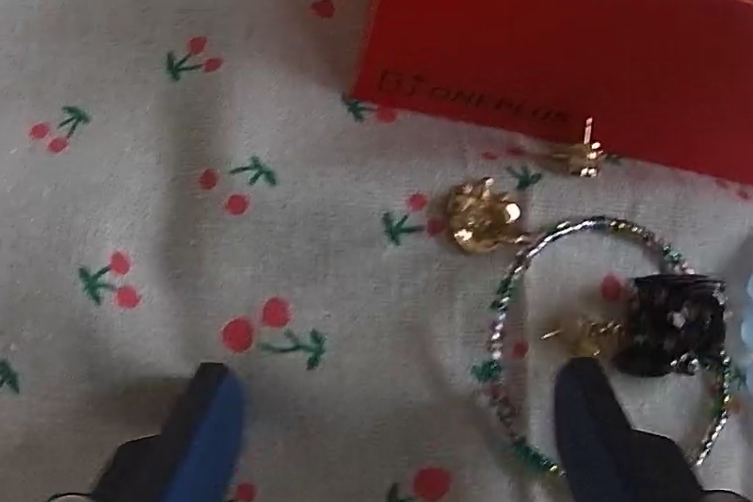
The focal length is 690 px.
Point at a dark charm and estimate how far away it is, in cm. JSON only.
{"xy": [673, 326], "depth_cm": 13.0}
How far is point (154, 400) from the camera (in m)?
0.113
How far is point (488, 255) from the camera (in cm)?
13.7
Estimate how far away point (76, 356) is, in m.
0.112
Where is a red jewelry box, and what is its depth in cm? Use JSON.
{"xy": [495, 20], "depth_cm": 12.0}
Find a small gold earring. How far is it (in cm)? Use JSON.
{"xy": [485, 219], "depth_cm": 13.8}
